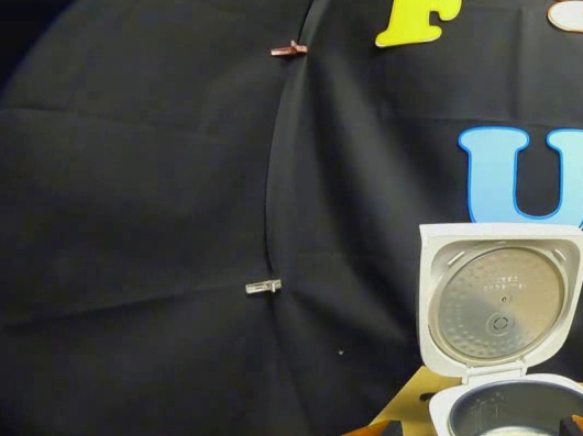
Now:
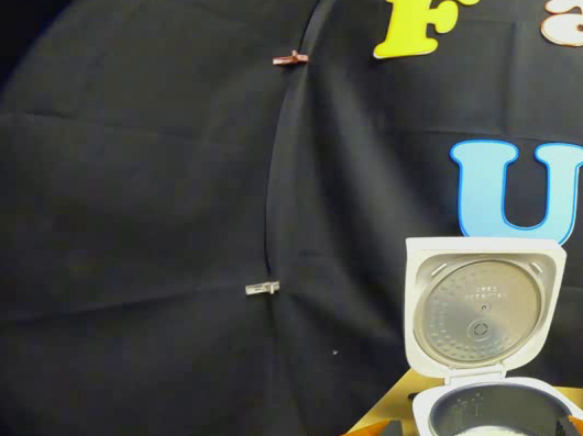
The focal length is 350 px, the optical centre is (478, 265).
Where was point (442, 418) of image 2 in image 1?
[461, 420]
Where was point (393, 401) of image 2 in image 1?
[405, 402]
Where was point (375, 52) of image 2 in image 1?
[377, 40]
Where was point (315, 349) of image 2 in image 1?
[320, 349]
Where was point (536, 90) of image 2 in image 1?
[545, 76]
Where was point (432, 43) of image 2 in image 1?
[436, 30]
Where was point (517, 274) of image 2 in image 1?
[539, 261]
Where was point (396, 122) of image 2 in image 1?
[400, 110]
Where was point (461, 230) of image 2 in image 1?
[472, 219]
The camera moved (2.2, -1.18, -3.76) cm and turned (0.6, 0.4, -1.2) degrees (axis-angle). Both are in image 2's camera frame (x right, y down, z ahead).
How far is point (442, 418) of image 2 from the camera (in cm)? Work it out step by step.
Same point in image 1: (461, 420)
Lens distortion: too large to triangulate
Estimated depth: about 46.8 cm
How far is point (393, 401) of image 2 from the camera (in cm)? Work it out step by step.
Same point in image 1: (405, 402)
Lens distortion: too large to triangulate
Estimated depth: about 69.9 cm
